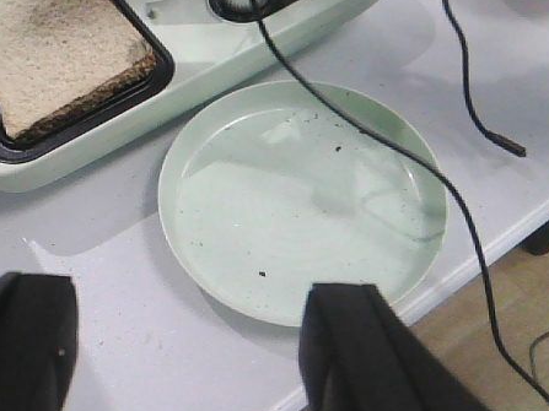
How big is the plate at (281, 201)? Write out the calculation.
Physical span ≈ 18.0 cm
Edge pixels: (177, 138), (407, 292)
Span in the image = √((407 - 177)² + (292 - 138)²) = 277 px
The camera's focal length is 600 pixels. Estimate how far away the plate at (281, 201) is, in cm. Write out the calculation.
Depth = focal length · physical span / span in the image = 600 · 18.0 / 277 = 39.0 cm
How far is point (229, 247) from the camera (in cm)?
39.5
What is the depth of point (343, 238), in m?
0.39
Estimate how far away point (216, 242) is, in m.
0.40
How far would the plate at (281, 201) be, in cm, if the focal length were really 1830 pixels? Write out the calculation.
Depth = focal length · physical span / span in the image = 1830 · 18.0 / 277 = 118.9 cm
